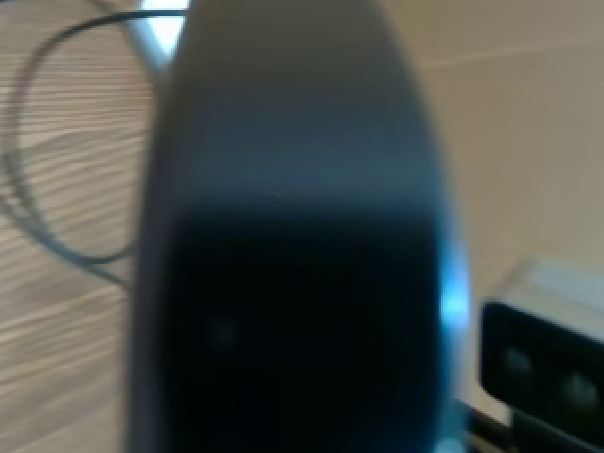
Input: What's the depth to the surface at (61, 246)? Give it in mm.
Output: Somewhere near 461 mm.
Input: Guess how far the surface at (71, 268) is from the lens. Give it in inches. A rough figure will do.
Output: It's 18 in away.
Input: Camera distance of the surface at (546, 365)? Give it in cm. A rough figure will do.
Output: Looks like 19 cm.
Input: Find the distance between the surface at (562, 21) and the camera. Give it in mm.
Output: I'd estimate 877 mm.
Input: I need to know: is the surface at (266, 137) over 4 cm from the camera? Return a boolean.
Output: true
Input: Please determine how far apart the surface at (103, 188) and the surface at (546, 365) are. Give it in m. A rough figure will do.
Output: Somewhere around 0.39 m.
